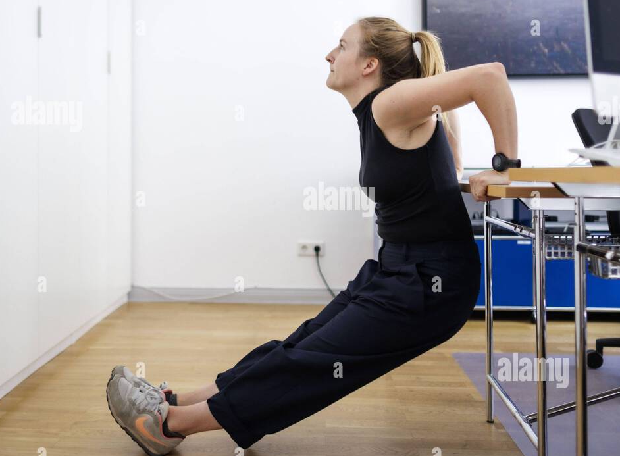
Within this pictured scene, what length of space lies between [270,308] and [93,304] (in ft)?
3.04

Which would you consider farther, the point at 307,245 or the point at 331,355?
the point at 307,245

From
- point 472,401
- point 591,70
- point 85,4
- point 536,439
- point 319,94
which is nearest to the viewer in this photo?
point 591,70

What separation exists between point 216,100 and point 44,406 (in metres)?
2.05

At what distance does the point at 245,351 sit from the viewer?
8.60ft

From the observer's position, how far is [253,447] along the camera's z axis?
5.49 ft

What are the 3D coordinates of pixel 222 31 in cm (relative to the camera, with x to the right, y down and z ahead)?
(-48, -108, 359)

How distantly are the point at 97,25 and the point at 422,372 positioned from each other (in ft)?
6.95

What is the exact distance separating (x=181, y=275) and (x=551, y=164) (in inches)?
83.9

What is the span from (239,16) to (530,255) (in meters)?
2.02

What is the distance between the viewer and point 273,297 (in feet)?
11.8

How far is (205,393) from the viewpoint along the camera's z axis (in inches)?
66.6

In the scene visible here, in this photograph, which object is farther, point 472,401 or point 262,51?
point 262,51

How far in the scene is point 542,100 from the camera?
3.52 m

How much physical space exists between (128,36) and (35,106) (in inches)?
55.5

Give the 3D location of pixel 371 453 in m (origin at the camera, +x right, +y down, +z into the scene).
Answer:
(0.16, 0.57, 1.63)

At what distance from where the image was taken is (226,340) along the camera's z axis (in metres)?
2.78

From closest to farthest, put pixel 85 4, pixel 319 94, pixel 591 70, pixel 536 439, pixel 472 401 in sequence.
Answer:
pixel 591 70 < pixel 536 439 < pixel 472 401 < pixel 85 4 < pixel 319 94

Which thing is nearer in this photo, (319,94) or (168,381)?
(168,381)

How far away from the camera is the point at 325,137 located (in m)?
3.56

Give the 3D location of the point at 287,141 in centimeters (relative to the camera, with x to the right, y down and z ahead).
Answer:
(-12, -48, 358)

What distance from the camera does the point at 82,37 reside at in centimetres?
279

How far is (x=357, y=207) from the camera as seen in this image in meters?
3.58
